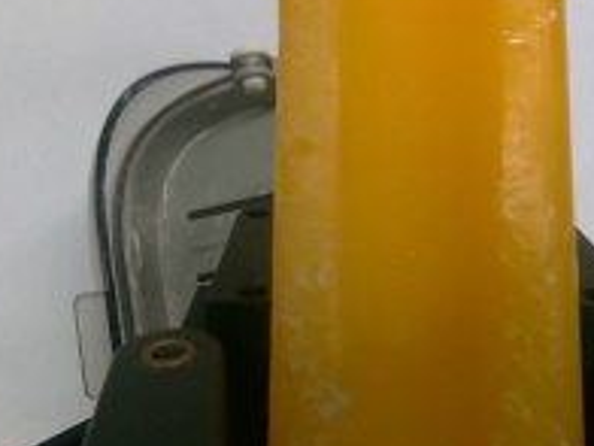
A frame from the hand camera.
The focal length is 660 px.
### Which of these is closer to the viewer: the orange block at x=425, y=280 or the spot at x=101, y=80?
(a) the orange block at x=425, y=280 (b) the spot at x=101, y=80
a

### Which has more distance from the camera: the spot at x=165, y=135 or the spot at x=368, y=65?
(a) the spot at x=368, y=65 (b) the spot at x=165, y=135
b

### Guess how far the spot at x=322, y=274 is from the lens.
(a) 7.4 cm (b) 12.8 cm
a

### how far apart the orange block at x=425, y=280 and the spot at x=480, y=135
1.8 cm

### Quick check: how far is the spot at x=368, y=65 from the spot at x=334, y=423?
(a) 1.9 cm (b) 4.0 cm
b

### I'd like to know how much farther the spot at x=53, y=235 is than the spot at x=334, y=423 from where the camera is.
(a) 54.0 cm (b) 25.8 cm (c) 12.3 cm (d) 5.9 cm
c

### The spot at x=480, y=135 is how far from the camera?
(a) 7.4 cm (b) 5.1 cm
a

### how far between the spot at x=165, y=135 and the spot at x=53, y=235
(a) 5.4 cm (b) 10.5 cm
a

